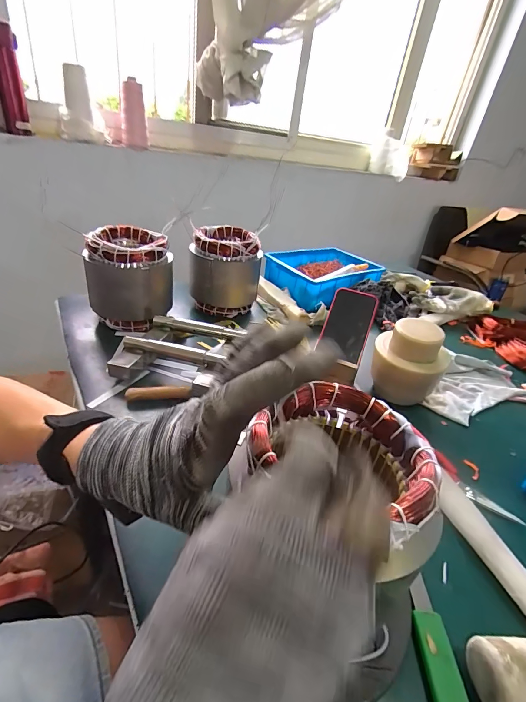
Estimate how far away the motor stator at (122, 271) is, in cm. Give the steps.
Opposite edges: (127, 225), (127, 332)
Physical size ≈ 20.9 cm
Apparent size = 332 − 225 = 107 px
Focal length ≈ 340 px
Distance = focal length × physical size / apparent size = 340 × 20.9 / 107 = 66.4 cm
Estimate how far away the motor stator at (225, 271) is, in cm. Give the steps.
Opposite edges: (225, 224), (225, 317)
Physical size ≈ 20.7 cm
Apparent size = 317 − 224 = 93 px
Distance = focal length × physical size / apparent size = 340 × 20.7 / 93 = 75.7 cm
